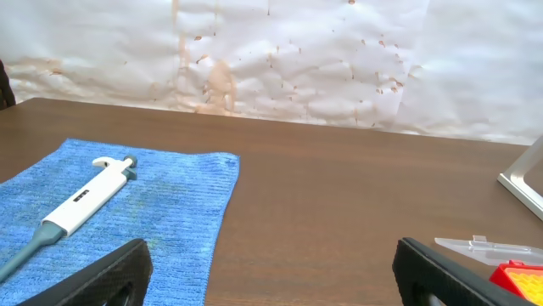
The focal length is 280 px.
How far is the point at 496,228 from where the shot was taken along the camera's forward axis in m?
0.37

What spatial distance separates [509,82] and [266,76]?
19.63 inches

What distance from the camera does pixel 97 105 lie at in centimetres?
59.9

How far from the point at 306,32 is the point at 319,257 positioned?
41.9 cm

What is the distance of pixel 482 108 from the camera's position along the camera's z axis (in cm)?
58.5

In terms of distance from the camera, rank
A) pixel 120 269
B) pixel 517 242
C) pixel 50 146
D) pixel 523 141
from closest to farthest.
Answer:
pixel 120 269 → pixel 517 242 → pixel 50 146 → pixel 523 141

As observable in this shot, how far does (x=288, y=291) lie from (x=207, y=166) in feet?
0.75

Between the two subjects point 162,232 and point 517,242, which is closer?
point 162,232

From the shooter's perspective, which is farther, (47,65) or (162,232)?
(47,65)

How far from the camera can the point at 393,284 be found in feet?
0.93

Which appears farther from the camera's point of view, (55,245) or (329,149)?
(329,149)

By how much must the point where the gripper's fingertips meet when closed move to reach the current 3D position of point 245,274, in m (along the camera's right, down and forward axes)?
(-0.020, 0.085, 0.181)

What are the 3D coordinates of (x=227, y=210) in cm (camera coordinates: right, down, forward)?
(-4.8, 7.2, 35.4)

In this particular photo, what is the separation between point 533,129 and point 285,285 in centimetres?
68.6

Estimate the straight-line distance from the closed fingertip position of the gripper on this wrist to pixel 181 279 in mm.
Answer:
204

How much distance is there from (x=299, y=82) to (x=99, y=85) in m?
0.43

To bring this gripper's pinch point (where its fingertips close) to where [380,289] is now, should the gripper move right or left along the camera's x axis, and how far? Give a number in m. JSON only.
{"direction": "right", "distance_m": 0.116}

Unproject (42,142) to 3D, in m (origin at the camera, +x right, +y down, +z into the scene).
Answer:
(-0.368, -0.019, 0.451)

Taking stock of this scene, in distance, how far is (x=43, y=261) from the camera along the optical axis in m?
0.27

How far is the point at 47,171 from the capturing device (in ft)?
1.26

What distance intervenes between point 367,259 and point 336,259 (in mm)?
36

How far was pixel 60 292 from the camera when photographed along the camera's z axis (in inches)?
2.54

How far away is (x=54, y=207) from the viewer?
326 mm

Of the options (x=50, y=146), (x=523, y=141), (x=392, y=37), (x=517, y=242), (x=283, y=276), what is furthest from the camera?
(x=523, y=141)

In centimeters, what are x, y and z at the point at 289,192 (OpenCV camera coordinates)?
(3.5, 5.5, 39.8)

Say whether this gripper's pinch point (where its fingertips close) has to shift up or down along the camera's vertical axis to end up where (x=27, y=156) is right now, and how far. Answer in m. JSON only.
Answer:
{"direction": "up", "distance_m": 0.032}

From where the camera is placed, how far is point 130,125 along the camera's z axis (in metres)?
0.53
